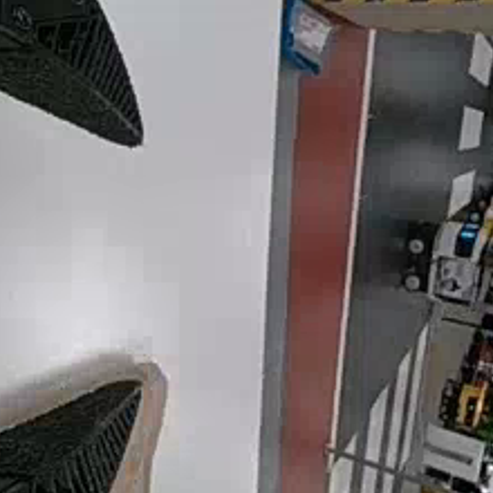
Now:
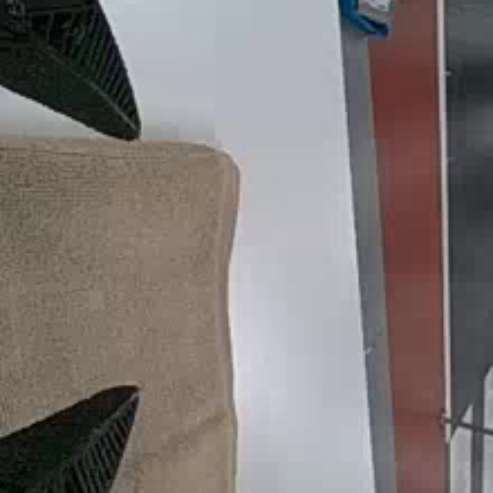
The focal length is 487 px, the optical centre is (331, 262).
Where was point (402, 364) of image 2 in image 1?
[294, 391]
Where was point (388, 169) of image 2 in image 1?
[304, 200]
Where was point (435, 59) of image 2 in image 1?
[361, 101]
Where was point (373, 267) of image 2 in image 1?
[277, 295]
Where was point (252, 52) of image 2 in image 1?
[194, 129]
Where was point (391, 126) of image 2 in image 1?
[311, 159]
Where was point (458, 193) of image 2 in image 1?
[366, 229]
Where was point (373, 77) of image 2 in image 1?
[300, 110]
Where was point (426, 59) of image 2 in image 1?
[352, 100]
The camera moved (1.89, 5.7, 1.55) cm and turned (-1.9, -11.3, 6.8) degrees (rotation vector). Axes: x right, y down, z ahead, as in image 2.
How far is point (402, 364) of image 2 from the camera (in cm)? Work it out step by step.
Match in image 1: (294, 391)
Lens distortion: small
Without the rotation = (294, 391) rotated by (1.9, 11.3, -6.8) degrees = (405, 372)
Shift in y = 372 − 364 = 8 px, too small to triangulate
Depth by eye ≈ 284.5 cm
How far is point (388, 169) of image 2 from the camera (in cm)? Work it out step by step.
Match in image 1: (304, 200)
Lens distortion: small
Without the rotation = (304, 200) rotated by (1.9, 11.3, -6.8) degrees = (392, 181)
Shift in y = 181 − 169 = 12 px
Pixels from centre = 181 − 262 = -81 px
Depth = (focal length × move down − pixels from centre × move ahead) / shift = (487 × 5.7 − (-81) × 1.55) / 12 = (2775.9 − (-125.55)) / 12 = 2901.45 / 12 = 241.8 cm
